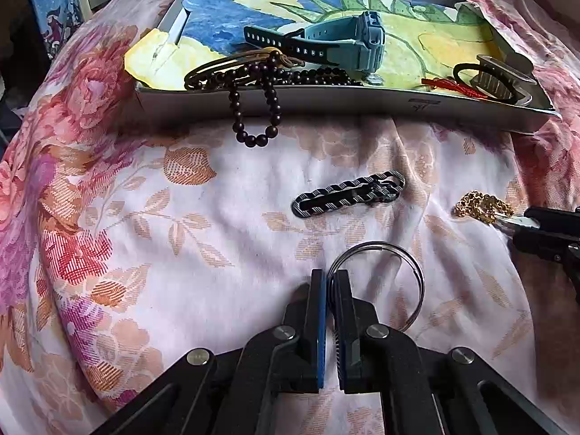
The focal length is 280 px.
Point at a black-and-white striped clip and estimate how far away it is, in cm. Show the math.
Location: (350, 194)
Edge pixels: (291, 210), (405, 182)
Apparent span = sqrt((405 - 291)^2 + (210 - 182)^2) = 117 px
True span ≈ 6.2 cm
Distance = focal length * true span / apparent span = 280 * 6.2 / 117 = 14.8 cm
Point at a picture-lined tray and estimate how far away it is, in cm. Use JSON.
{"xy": [377, 106], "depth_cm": 16.4}
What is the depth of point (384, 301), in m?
0.121
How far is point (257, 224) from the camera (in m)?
0.133
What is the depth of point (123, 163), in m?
0.133
